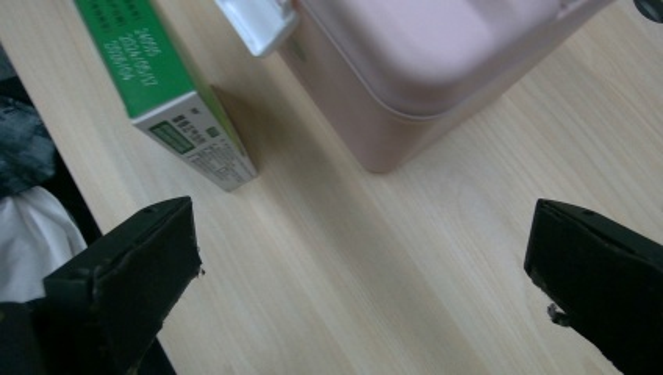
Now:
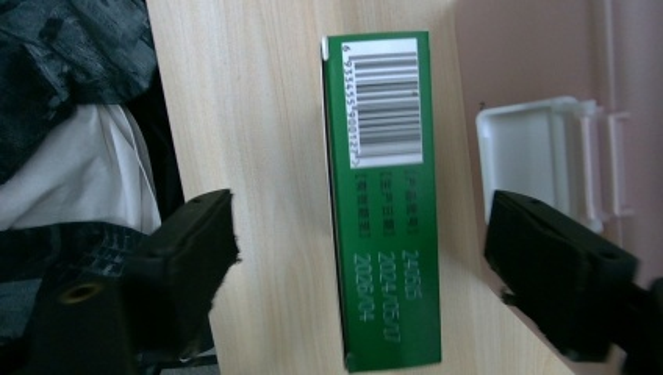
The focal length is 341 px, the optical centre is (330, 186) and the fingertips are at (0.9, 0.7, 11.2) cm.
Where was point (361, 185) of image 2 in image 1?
[95, 6]
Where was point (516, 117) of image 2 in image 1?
out of view
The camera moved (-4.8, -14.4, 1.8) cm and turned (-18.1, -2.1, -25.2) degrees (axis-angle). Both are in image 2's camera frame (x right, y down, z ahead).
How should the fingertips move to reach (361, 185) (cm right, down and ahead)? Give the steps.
Match in image 1: (95, 6)
Lens distortion: small
With the camera's turn undone = (95, 6) rotated by (18.1, 2.1, 25.2) degrees = (195, -276)
Parallax in y = -276 - 185 = -461 px
Pixels from centre = -276 - 186 = -462 px
Depth = (focal length × move down - pixels from centre × move ahead) / parallax = (341 × (-14.4) - (-462) × 1.8) / (-461) = (-4910.4 - (-831.6)) / (-461) = -4078.8 / (-461) = 8.8 cm
Right of the camera = (x - centre x) × depth / focal length = (361 - 330) × 8.8 / 341 = 0.8 cm
Down from the camera = (y - centre y) × depth / focal length = (185 - 186) × 8.8 / 341 = 0.0 cm
From the fingertips = (right, down, depth) - fingertips = (0.8, 0.0, 8.8) - (0.9, 0.7, 11.2) = (-0.1, -0.7, -2.4) cm
Between the fingers? maybe
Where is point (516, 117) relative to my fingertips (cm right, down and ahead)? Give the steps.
Match in image 1: out of view, so can't triangulate
Estimated depth ≈ 12.1 cm
Right of the camera = (x - centre x) × depth / focal length = (516 - 330) × 12.1 / 341 = 6.6 cm
Down from the camera = (y - centre y) × depth / focal length = (117 - 186) × 12.1 / 341 = -2.4 cm
From the fingertips = (right, down, depth) - fingertips = (6.6, -2.4, 12.1) - (0.9, 0.7, 11.2) = (5.7, -3.1, 0.9) cm
Between the fingers? no
